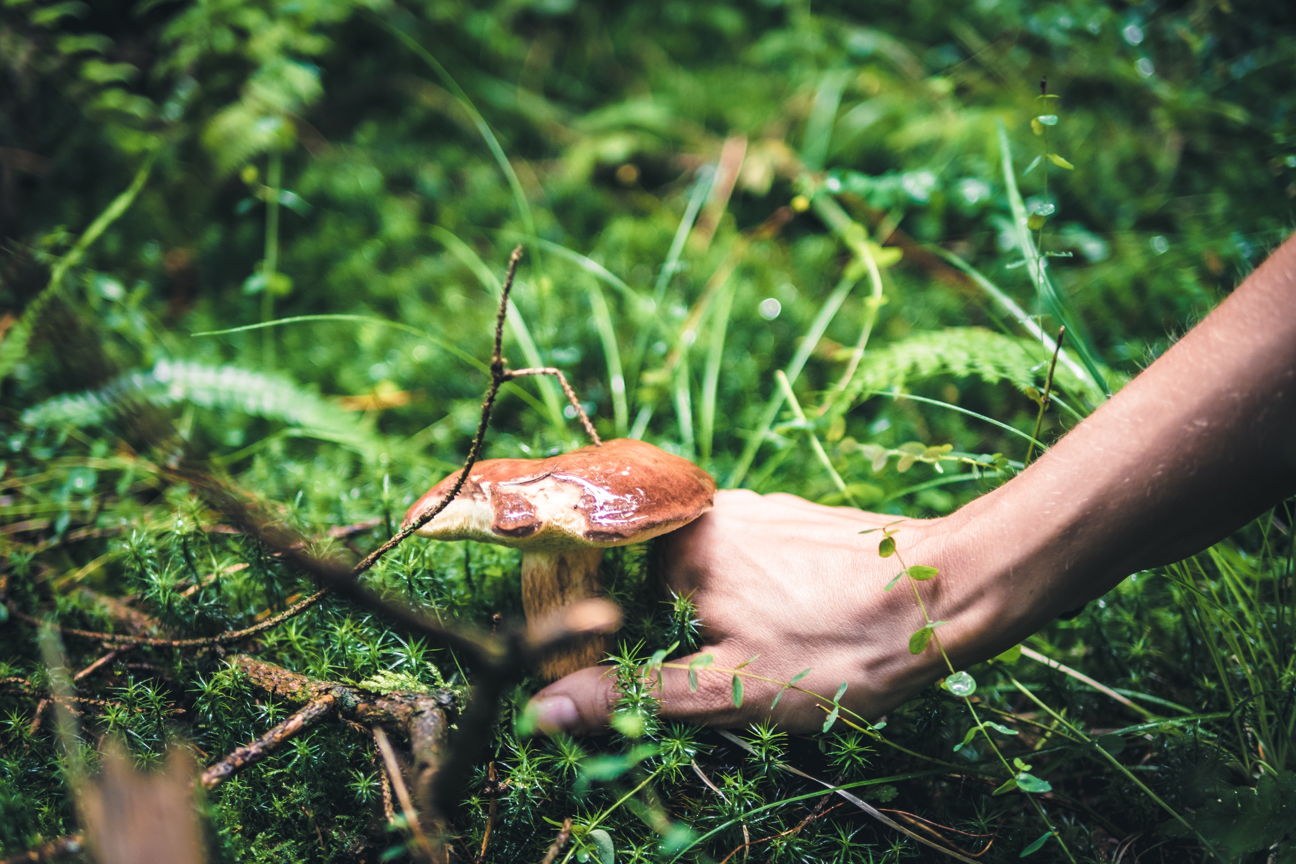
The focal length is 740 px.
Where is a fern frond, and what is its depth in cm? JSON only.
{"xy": [209, 397], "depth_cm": 37.8}
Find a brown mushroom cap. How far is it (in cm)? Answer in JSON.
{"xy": [570, 497], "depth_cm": 22.4}
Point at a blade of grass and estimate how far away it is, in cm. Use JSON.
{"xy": [358, 319], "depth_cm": 31.6}
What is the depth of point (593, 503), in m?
0.22
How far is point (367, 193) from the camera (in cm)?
53.0
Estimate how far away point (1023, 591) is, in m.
0.22
